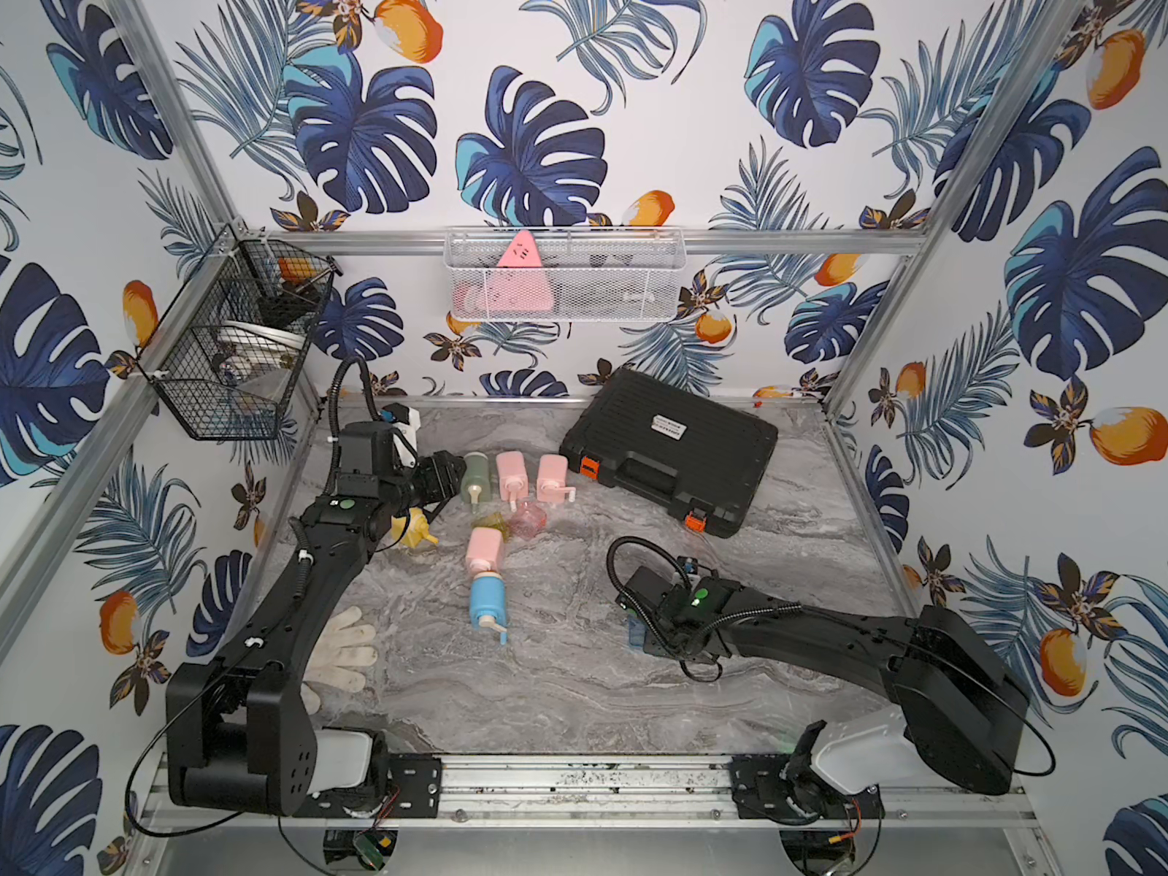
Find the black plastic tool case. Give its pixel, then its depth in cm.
(721, 460), 104.9 cm
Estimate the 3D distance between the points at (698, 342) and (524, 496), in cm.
49.6
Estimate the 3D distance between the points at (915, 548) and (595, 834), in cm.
74.6
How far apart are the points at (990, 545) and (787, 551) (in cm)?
29.3
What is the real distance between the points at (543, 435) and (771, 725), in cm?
67.8
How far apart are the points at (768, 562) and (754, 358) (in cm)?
46.1
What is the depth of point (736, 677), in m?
0.866
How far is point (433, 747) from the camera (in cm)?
79.9
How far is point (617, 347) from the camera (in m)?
1.171
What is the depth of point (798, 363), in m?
1.212
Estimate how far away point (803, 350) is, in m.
1.181
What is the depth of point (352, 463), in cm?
64.0
